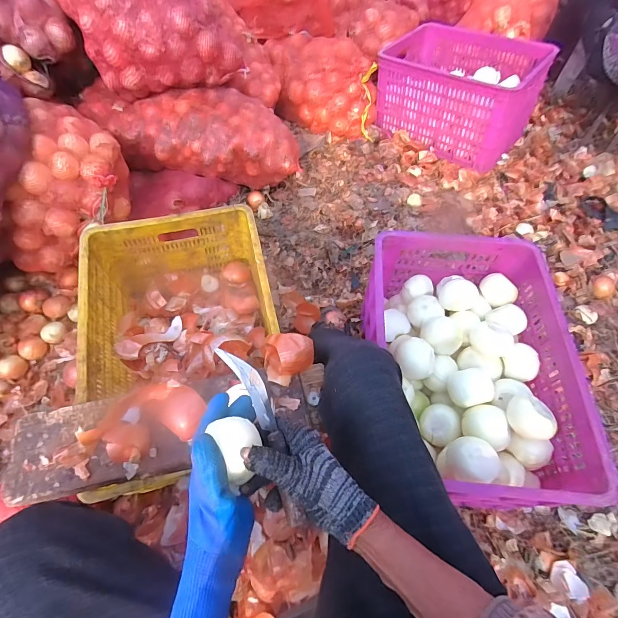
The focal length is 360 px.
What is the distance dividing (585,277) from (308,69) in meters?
1.161

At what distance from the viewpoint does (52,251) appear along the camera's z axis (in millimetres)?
916

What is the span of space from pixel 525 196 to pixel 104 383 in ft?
4.307

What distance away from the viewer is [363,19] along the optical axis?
58.20 inches

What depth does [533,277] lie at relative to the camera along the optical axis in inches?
31.09

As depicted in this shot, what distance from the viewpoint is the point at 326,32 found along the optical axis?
1.469 meters

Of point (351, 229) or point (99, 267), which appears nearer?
point (99, 267)

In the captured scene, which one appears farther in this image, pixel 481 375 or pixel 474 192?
pixel 474 192

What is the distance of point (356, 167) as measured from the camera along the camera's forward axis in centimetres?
133.9

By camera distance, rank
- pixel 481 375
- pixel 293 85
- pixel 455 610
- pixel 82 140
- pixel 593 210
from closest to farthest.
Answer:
pixel 455 610 → pixel 481 375 → pixel 82 140 → pixel 593 210 → pixel 293 85

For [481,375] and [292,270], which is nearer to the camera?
[481,375]

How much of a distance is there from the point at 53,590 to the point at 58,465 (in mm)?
206

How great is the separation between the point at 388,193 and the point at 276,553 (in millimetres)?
1107

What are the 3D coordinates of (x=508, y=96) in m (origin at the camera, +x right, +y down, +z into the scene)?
(0.592, -0.630, 1.056)

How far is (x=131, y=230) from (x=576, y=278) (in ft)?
3.879

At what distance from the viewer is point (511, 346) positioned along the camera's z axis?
29.94 inches

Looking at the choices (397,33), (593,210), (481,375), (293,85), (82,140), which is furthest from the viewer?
(397,33)

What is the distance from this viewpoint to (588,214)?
110.2 centimetres

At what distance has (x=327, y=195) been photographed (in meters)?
1.265

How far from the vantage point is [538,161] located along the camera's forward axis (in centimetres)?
120.2

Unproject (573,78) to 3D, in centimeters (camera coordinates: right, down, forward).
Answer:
(101.1, -87.9, 136.1)

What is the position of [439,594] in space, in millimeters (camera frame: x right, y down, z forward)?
(118, 257, 322)

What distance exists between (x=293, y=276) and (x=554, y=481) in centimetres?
76.7
